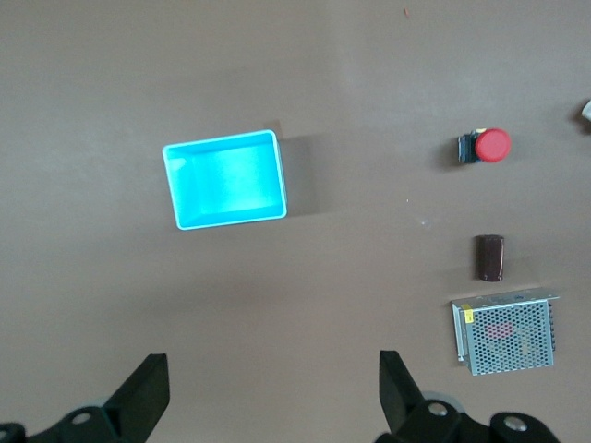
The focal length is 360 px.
the red cap side relative to gripper (left/right) - right
the red cap along-axis offset from the gripper tips - 26.3 cm
EE vertical move in image to aim at the red cap - up
